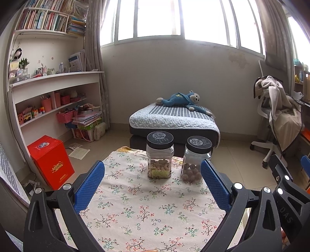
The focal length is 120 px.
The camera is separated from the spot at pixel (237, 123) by 44.4 in.
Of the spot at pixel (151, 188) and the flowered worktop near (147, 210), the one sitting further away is the spot at pixel (151, 188).
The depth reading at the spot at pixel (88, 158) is 37.1 in.
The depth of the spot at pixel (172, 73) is 43.7 in.
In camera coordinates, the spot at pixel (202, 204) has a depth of 12.3 in.
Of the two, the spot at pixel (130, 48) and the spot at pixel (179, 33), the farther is the spot at pixel (130, 48).
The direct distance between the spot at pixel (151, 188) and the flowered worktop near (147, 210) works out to 3.7 in.
